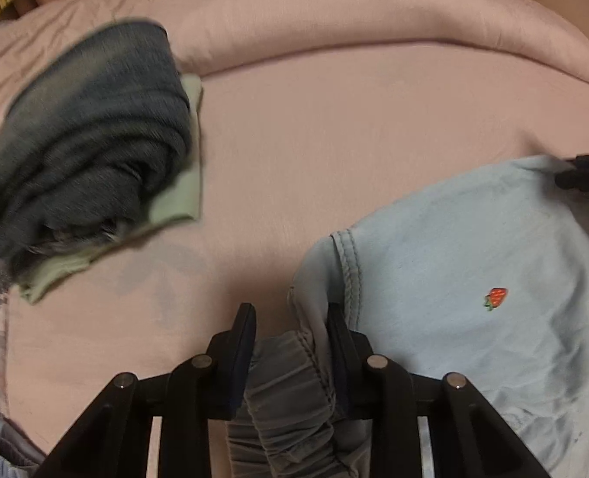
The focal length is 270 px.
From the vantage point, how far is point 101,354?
133 millimetres

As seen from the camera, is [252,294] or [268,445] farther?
[252,294]

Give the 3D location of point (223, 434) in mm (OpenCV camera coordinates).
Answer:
(-37, 101, 106)

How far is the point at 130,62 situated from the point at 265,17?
0.158 m

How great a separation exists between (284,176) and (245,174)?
28mm

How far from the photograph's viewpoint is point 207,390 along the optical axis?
67 mm

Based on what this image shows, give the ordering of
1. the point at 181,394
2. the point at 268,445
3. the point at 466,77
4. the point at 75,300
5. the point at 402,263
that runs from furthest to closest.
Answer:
the point at 466,77, the point at 75,300, the point at 402,263, the point at 268,445, the point at 181,394

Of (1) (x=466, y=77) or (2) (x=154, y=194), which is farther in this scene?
(1) (x=466, y=77)

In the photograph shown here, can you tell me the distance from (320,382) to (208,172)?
156mm

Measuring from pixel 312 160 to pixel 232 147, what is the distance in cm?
6.4

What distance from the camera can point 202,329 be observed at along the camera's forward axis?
135 mm

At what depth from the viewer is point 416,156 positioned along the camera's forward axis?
0.549 ft

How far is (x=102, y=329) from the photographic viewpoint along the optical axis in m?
0.141

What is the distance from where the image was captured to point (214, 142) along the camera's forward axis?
7.75 inches

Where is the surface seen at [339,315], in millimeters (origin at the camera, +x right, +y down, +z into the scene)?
(19, 32, 107)

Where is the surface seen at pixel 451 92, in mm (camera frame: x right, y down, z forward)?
(152, -143, 197)

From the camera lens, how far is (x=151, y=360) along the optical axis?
5.08 inches

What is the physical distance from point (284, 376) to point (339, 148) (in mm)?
148

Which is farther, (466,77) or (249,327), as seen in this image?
(466,77)

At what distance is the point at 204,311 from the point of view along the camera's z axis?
0.139 m

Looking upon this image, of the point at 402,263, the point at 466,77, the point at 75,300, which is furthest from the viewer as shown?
the point at 466,77

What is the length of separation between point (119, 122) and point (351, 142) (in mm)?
151

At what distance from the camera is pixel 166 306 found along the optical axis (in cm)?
14.3
